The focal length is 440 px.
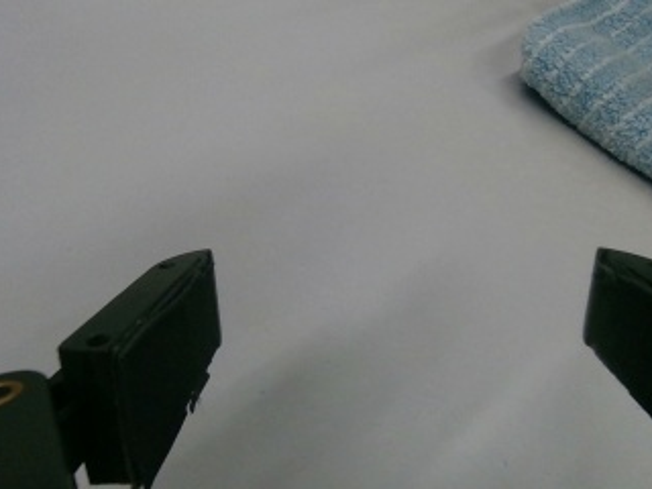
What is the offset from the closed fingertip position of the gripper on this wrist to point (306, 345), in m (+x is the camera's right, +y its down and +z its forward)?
(-0.023, 0.024, 0.028)

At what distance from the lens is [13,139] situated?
0.18m

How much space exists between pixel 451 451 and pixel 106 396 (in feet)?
0.32

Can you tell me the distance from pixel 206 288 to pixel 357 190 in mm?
101

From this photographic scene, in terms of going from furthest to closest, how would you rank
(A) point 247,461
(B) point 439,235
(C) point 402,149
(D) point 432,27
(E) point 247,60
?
(D) point 432,27
(E) point 247,60
(C) point 402,149
(B) point 439,235
(A) point 247,461

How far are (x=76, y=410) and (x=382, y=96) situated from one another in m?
0.19

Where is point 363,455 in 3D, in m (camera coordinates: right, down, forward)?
(0.011, 0.059, 0.122)

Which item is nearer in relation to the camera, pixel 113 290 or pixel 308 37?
pixel 113 290

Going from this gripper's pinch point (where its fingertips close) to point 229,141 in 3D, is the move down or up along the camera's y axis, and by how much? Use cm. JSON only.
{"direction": "up", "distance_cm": 5.1}

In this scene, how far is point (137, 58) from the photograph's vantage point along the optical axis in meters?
0.22

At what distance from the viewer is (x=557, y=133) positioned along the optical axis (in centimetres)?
21.1

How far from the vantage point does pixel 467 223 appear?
0.569ft

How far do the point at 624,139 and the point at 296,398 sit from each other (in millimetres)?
184

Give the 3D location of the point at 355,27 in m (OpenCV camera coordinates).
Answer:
(0.017, -0.125, 0.254)

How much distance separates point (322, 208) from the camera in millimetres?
173

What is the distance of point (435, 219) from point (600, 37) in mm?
144

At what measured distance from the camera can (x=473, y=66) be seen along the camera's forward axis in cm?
23.9

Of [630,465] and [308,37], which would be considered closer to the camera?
[630,465]

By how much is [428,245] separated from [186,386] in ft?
0.35

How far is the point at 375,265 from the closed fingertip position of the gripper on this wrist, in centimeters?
4.6

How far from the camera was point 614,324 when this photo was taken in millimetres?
81

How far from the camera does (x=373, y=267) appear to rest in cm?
15.9

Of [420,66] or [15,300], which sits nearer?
[15,300]

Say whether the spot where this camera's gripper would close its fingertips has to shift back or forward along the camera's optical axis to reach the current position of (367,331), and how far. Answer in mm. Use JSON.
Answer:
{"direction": "forward", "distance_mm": 31}

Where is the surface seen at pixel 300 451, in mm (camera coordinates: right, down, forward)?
(-7, 57, 122)

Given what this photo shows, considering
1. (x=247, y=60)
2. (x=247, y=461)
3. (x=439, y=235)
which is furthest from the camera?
(x=247, y=60)

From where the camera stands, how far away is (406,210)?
0.574 feet
